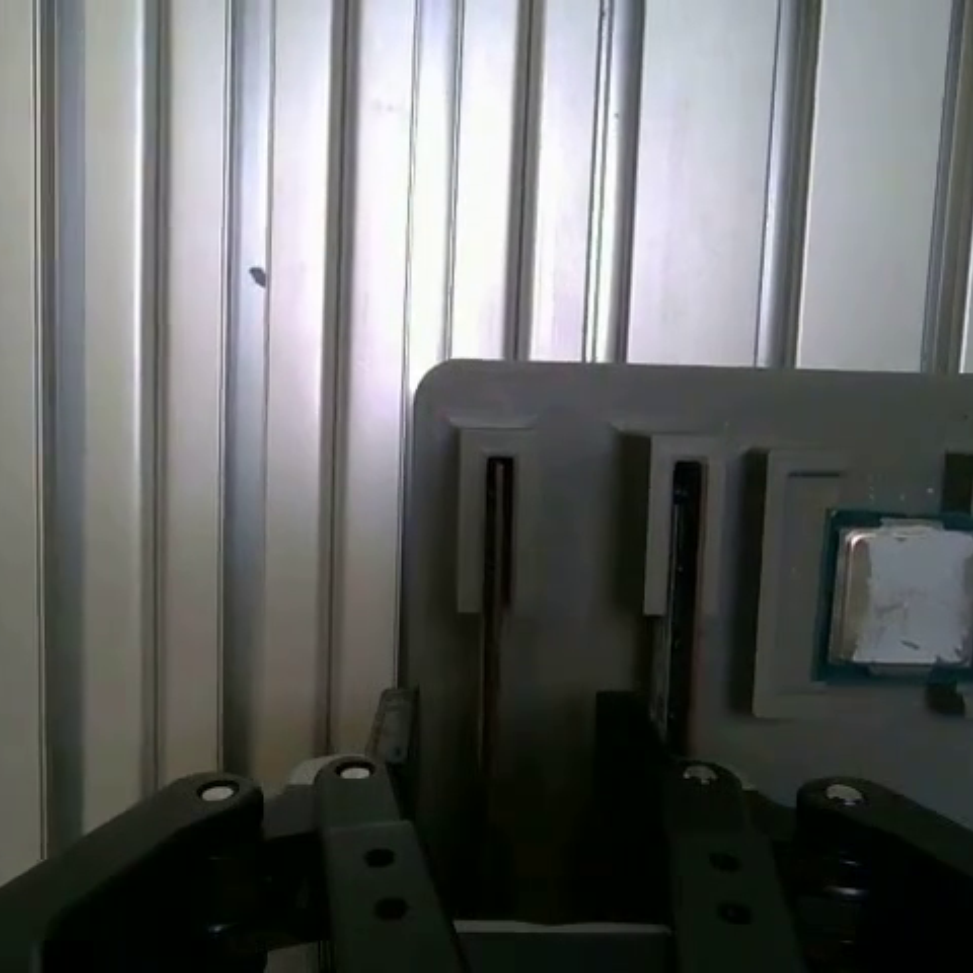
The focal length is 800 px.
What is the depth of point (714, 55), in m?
0.176
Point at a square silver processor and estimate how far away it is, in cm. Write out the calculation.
Pixel: (907, 582)
Edge pixels: (900, 667), (913, 522)
Apparent size = √((913 - 900)² + (667 - 522)²) = 146 px
Actual size ≈ 3.2 cm
Depth = focal length × actual size / apparent size = 800 × 3.2 / 146 = 17.5 cm
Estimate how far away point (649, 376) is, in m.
0.173
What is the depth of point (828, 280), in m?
0.181
